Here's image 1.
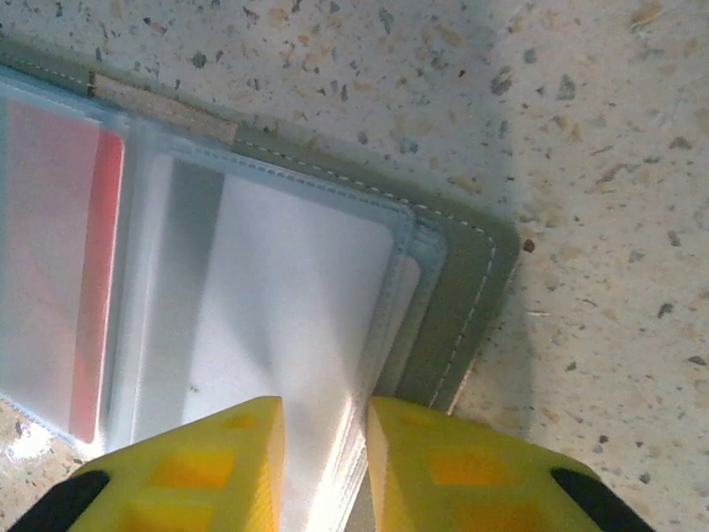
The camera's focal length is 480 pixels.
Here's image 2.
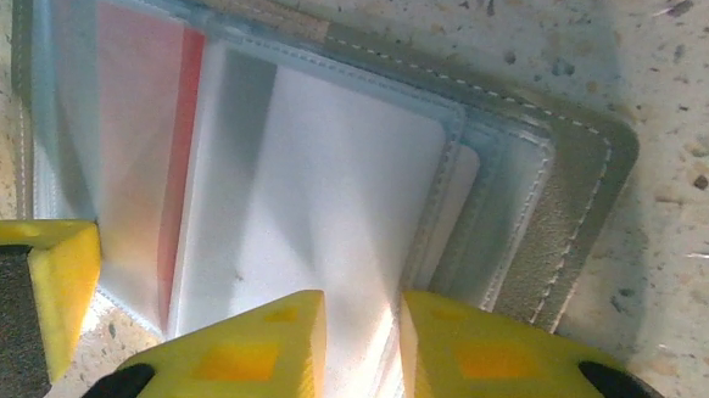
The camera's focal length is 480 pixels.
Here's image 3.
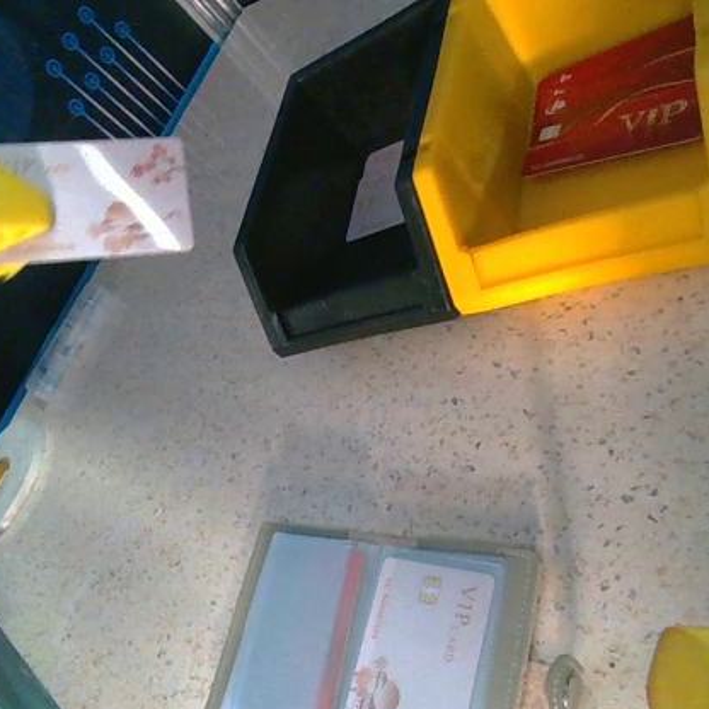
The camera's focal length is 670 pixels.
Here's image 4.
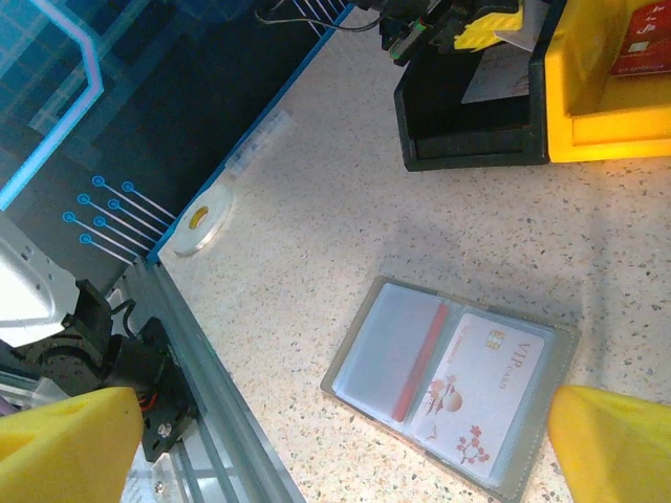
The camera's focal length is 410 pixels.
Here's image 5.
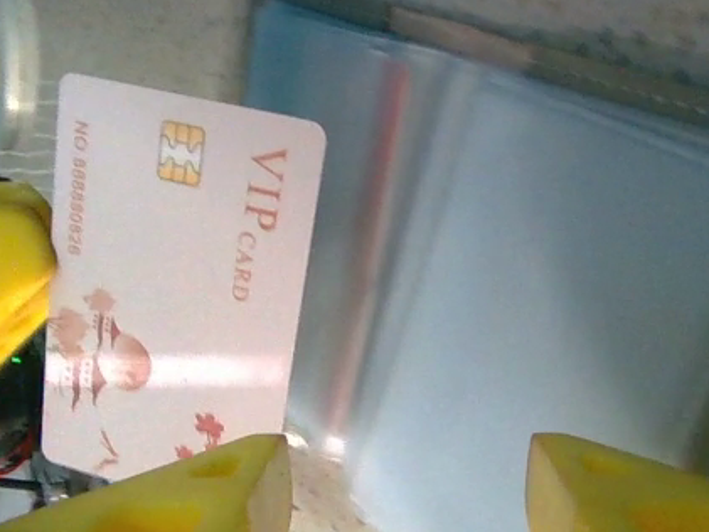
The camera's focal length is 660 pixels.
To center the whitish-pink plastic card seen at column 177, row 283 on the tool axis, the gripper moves 4 cm left and 0 cm up.
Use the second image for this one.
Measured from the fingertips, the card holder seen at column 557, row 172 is 5 cm away.
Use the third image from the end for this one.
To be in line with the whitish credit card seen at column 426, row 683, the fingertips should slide 5 cm right.
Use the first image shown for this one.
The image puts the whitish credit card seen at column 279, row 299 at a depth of 10 cm.
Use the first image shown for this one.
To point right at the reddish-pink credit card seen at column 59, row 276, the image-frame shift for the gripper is up.
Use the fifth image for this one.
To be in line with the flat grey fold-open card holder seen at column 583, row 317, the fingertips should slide 3 cm right.
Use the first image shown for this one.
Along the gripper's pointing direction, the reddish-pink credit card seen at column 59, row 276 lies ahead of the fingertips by 4 cm.
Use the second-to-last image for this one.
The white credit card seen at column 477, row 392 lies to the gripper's right.
